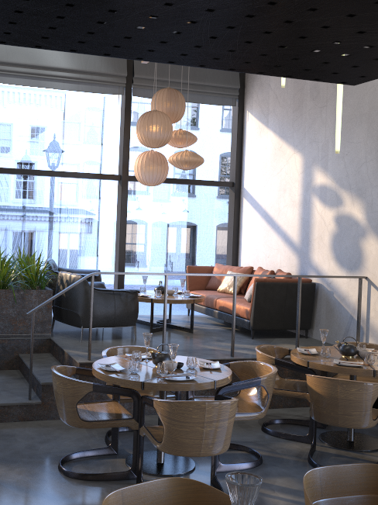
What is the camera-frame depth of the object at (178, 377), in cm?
501.1
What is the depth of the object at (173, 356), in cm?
515.9
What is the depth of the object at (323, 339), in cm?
624.8
